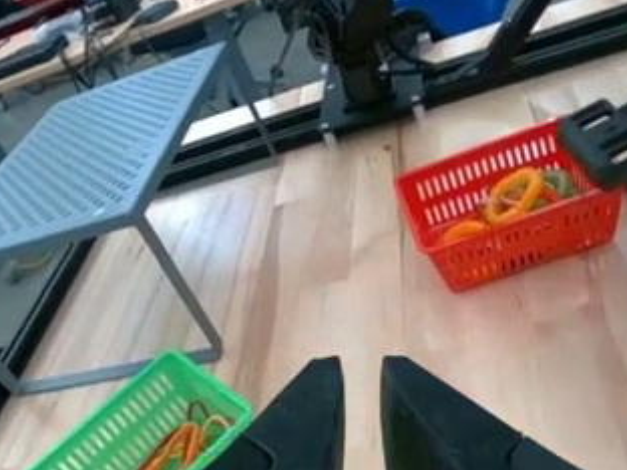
estimated depth of pixel (396, 276) ... 0.542 m
pixel (57, 121)/pixel (617, 270) closer to camera ... Pixel (617, 270)
viewer distance to pixel (330, 161) ... 0.742 m
pixel (67, 406) distance from lens ... 0.564 m
